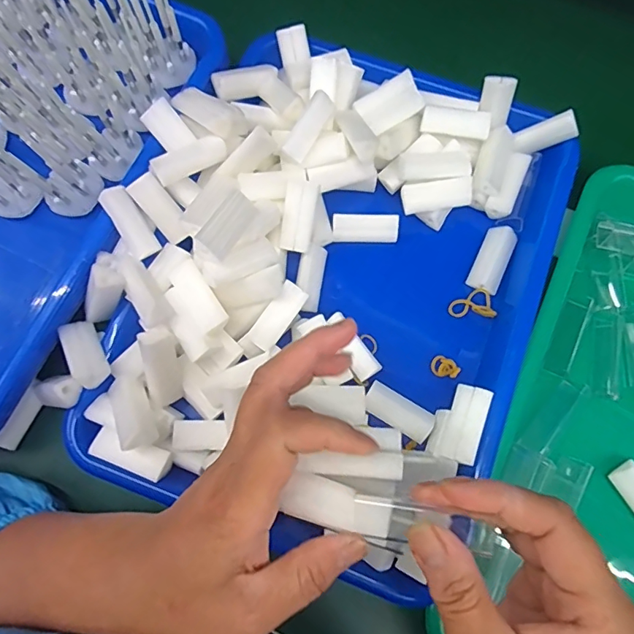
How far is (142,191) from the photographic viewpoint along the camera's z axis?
305mm

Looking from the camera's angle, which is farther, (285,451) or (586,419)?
(586,419)

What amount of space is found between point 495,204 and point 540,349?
10.4 cm

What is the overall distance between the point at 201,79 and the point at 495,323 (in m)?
0.262

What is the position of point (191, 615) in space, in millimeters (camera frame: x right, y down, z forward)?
(-48, 114, 185)

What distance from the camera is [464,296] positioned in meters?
0.334

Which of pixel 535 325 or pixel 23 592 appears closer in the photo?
pixel 23 592

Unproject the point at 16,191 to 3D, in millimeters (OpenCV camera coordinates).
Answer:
(-202, -84, 324)

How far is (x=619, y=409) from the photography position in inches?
12.34

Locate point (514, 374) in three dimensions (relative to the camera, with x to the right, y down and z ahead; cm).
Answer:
(12.1, 3.5, 29.5)

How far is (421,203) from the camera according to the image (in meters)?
0.328

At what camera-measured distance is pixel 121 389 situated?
291 mm

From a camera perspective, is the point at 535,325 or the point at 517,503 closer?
the point at 517,503

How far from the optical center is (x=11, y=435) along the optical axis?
1.011ft

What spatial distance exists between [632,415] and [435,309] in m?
0.142

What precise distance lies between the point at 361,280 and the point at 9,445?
0.837 ft

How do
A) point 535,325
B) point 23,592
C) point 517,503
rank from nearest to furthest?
1. point 517,503
2. point 23,592
3. point 535,325

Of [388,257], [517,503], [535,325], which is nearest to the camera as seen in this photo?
[517,503]

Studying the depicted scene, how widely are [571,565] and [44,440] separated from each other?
1.028 ft

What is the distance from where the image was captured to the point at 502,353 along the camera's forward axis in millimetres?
305

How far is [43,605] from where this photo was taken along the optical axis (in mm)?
216

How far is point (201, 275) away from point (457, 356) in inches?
6.84

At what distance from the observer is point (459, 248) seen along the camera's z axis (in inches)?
13.51
